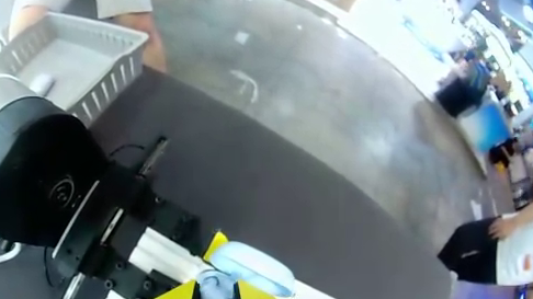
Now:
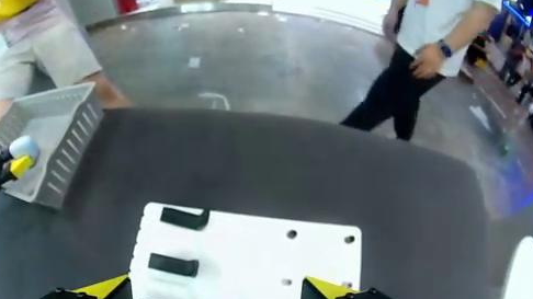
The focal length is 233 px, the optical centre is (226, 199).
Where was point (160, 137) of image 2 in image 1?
[197, 132]
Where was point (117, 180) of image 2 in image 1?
[134, 162]
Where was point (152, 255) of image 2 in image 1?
[153, 272]
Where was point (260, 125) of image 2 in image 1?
[302, 167]
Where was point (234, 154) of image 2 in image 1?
[266, 189]
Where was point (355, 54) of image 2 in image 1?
[394, 102]
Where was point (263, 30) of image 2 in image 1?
[320, 37]
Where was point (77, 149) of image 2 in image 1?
[99, 105]
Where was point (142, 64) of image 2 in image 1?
[190, 16]
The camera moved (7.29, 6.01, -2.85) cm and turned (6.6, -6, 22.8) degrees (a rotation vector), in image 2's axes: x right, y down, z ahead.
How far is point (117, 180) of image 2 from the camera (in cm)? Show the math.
Match in image 1: (134, 162)
Lens distortion: too large to triangulate
Depth by eye: about 33.5 cm
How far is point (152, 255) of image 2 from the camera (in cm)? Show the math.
Match in image 1: (153, 272)
Lens distortion: too large to triangulate
Depth by eye: about 26.1 cm
